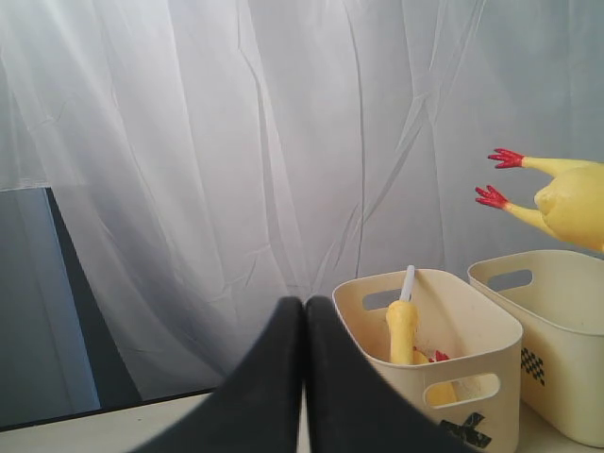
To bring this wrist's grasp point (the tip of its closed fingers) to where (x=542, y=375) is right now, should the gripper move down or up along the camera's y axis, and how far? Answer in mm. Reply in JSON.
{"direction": "down", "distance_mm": 163}

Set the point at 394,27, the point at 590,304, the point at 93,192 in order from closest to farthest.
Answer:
the point at 590,304 < the point at 394,27 < the point at 93,192

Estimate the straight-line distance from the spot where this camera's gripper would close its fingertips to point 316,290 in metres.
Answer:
0.75

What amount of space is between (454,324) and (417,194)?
252 millimetres

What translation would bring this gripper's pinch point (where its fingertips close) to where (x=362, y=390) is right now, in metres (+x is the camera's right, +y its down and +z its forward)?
(0.008, -0.002, -0.044)

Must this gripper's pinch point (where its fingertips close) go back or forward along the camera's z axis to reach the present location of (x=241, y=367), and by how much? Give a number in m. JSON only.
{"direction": "back", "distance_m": 0.037}

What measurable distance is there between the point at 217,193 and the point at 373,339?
35.3 centimetres

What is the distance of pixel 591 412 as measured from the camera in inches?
19.41

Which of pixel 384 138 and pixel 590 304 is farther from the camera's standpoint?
pixel 384 138

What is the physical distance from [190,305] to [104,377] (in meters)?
0.32

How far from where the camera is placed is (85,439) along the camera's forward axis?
646 mm

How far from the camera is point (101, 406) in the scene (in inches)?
41.51

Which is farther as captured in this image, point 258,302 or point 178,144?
point 258,302

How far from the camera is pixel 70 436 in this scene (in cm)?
65.8

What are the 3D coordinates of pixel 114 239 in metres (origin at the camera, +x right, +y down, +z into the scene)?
(-0.348, 0.064, 0.874)

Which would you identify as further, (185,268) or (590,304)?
(185,268)

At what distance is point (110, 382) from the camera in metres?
1.03

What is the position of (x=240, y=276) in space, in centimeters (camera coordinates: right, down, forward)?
(-11.1, 13.0, 85.2)

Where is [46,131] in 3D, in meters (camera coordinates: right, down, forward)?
(-0.438, -0.127, 0.809)

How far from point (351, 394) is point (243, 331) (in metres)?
0.85

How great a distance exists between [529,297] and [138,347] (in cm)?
75.7

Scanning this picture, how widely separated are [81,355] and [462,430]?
842 millimetres

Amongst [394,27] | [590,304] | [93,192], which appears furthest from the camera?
[93,192]

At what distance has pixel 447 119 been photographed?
0.81m

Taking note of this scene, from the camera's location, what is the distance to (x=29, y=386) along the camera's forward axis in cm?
103.2

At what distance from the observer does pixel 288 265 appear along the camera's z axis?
84.4 centimetres

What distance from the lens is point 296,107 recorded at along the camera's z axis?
0.78 metres
